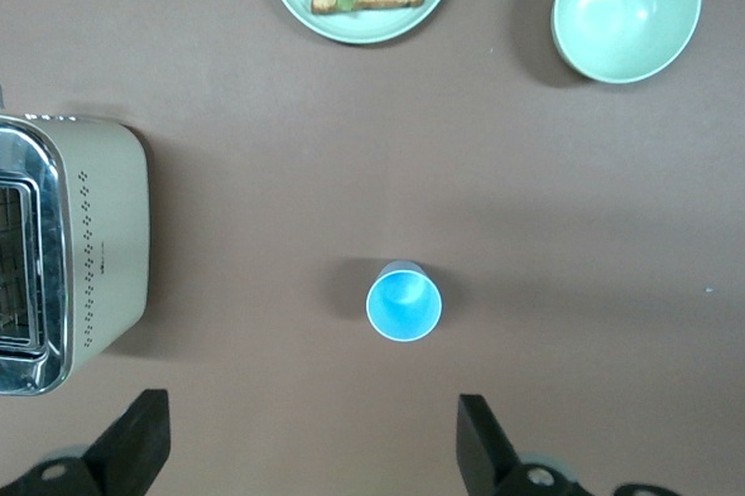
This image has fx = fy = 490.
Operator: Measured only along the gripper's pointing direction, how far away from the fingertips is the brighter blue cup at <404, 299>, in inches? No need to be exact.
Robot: 16 inches
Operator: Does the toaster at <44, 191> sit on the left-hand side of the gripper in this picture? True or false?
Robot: true
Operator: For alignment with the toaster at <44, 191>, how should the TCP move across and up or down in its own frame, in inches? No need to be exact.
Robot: left: 9 inches; up: 3 inches
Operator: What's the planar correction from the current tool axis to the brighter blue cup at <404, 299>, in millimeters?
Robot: right: 80 millimeters; down: 50 millimeters
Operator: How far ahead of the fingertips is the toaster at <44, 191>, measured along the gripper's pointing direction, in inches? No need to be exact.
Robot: 10 inches
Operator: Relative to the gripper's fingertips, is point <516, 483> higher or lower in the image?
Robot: lower
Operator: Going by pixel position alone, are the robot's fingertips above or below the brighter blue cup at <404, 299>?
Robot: below
